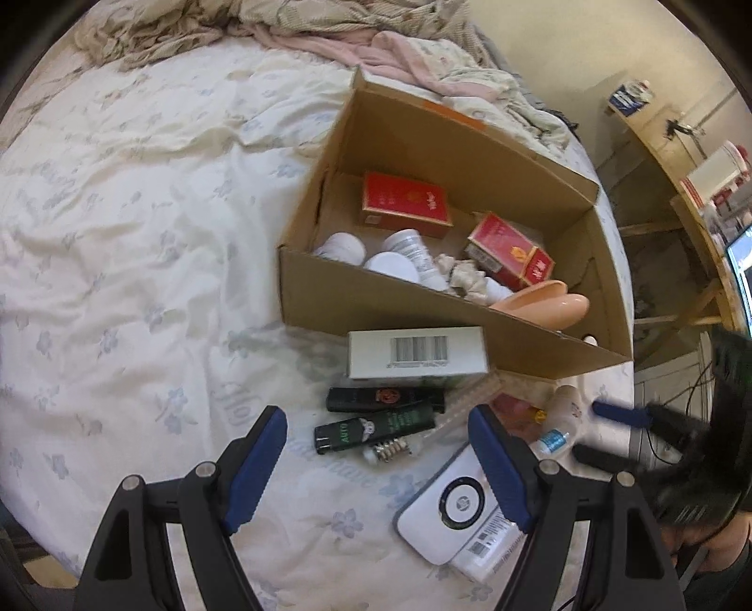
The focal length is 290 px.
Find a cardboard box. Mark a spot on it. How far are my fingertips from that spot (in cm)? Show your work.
Where the fingertips would meet: pixel (377, 405), depth: about 13.1 cm
Cardboard box: pixel (395, 353), depth: about 15.9 cm
Forward = object depth - fingertip depth = 15.9 - 13.1 = 2.8 cm
Right of the fingertips: about 1.0 cm
Down from the fingertips: about -2.2 cm
Distance = sqrt(forward^2 + right^2 + down^2) = sqrt(2.8^2 + 1.0^2 + (-2.2)^2) = 3.7 cm
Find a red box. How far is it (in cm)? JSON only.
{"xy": [395, 202], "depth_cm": 24.5}
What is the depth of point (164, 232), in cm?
18.9
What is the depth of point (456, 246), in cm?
27.4
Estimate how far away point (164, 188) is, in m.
0.203
